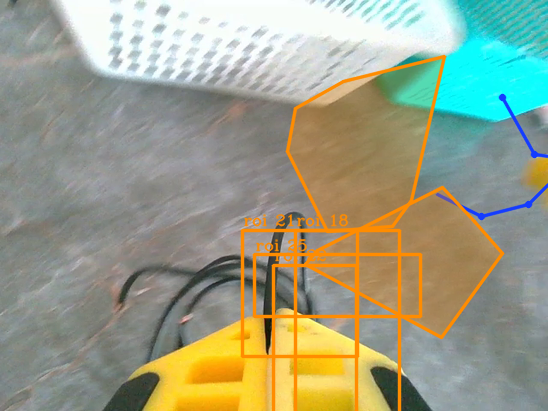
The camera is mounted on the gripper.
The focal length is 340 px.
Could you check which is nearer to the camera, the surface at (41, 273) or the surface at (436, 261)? The surface at (41, 273)
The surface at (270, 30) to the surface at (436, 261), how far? 0.218 meters
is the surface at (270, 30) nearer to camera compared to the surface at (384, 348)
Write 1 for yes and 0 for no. 1
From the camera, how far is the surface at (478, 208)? 0.330 meters
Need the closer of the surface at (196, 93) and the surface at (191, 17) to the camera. The surface at (191, 17)
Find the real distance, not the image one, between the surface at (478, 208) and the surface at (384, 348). 0.192 meters
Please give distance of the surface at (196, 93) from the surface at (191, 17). 0.083 meters
